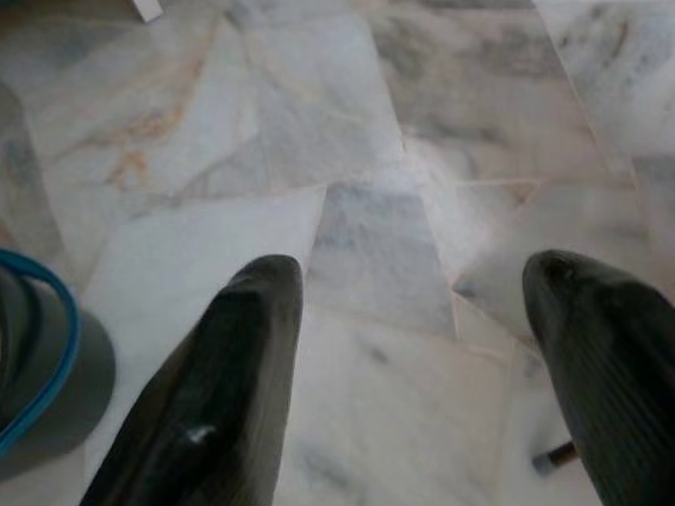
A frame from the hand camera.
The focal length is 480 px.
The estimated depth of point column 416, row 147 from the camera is seven hundred eighty-five millimetres.
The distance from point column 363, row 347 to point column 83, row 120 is five hundred ninety-seven millimetres.
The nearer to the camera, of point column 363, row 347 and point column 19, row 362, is point column 19, row 362.
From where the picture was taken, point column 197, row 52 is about eight hundred eighteen millimetres away.
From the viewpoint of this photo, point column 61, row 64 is eight hundred twenty-five millimetres away.
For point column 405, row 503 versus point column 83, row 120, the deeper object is point column 83, row 120.
